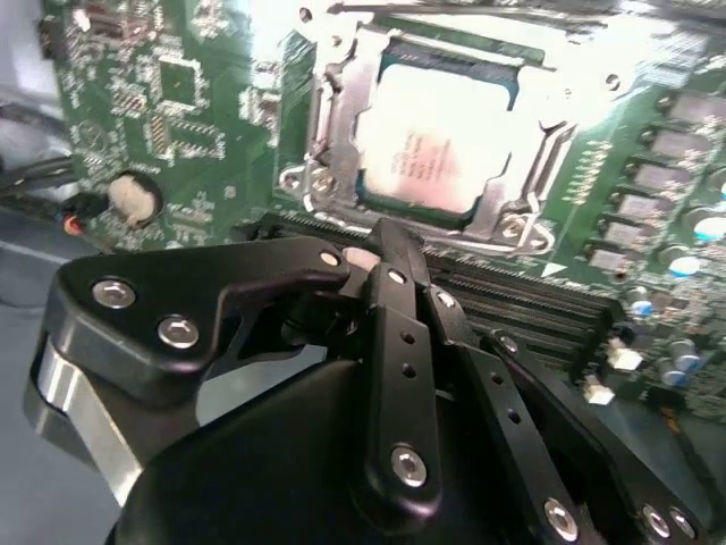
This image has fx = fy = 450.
Checking: how far is the spot at pixel (695, 281) from my camera right now? [mm] Return JSON.
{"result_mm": 160}
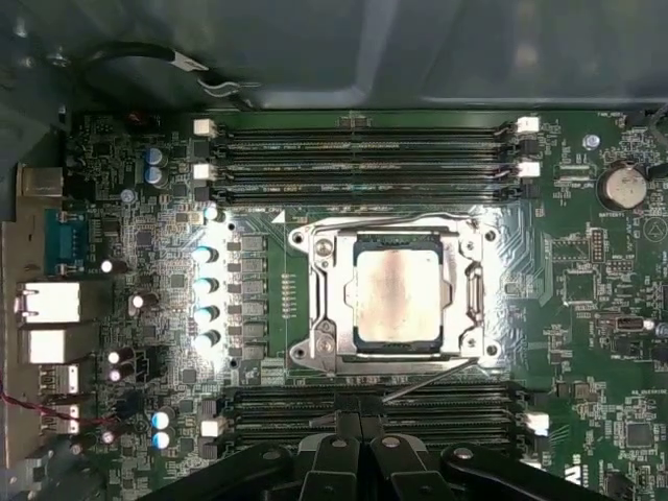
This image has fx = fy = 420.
Checking: how far is the green motherboard at (585, 314) from my camera right now? [mm] Return JSON.
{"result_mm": 207}
